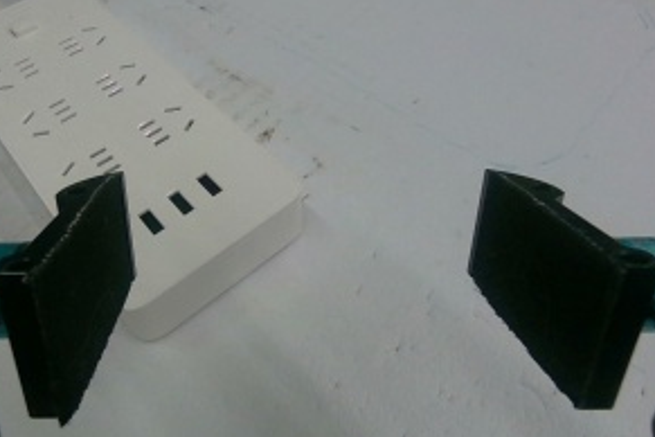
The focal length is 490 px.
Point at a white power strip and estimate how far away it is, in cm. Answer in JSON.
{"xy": [93, 111], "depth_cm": 22.9}
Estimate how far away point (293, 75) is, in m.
0.28
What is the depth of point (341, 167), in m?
0.24
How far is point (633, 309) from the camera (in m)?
0.07
